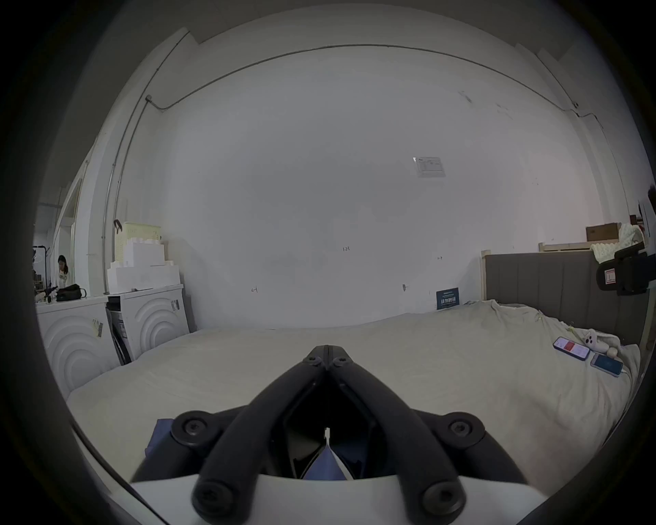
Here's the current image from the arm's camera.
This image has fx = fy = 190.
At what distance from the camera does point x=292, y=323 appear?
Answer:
It's 1.22 m away.
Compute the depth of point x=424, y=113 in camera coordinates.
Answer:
Estimated at 1.12 m.
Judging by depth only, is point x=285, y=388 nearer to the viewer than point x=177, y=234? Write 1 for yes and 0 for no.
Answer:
1
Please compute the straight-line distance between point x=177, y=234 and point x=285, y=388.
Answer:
approx 1.82 m
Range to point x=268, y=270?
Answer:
Roughly 1.24 m.
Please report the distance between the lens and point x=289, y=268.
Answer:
Roughly 1.23 m from the viewpoint.
